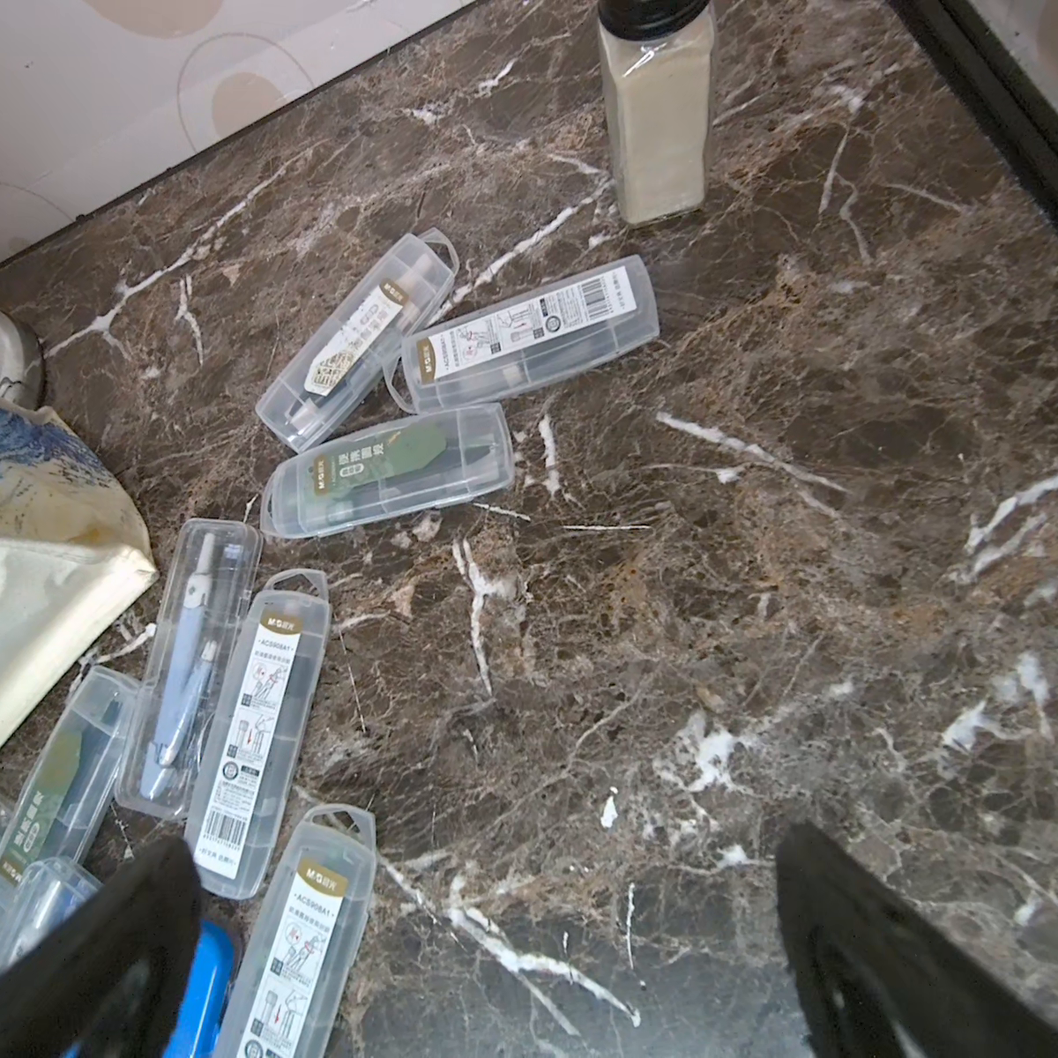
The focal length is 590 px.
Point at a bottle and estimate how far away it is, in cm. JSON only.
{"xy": [657, 118], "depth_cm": 25.2}
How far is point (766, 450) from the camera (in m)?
0.26
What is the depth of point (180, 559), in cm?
32.1
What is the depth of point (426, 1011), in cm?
24.5
